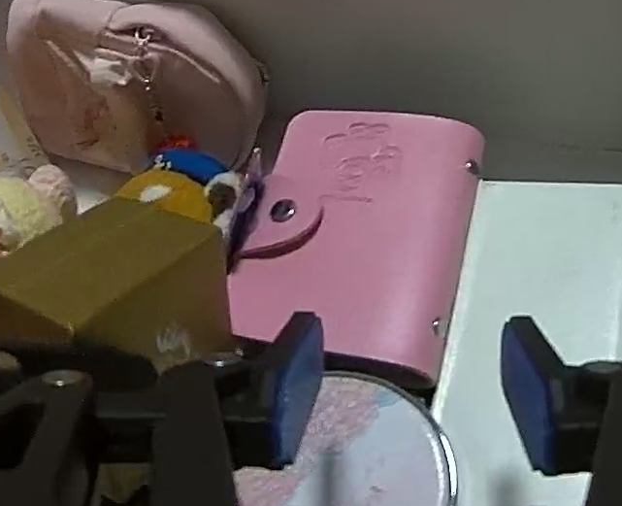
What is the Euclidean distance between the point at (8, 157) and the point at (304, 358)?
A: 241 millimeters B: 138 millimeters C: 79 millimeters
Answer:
A
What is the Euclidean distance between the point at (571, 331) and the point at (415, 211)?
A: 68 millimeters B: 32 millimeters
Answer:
A
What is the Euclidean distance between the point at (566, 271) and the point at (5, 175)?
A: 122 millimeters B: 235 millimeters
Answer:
B
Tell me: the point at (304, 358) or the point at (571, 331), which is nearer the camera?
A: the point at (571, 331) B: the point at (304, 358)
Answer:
B
